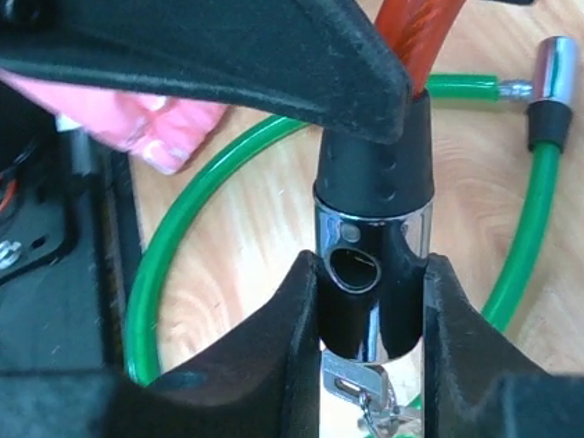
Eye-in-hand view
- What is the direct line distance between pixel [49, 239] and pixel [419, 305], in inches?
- 11.3 in
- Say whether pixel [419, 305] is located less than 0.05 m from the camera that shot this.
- no
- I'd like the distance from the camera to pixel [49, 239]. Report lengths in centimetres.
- 36.5 cm
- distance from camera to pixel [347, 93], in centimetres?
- 9.7 cm
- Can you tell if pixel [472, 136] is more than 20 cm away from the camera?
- yes
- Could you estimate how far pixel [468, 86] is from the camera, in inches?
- 11.1 in
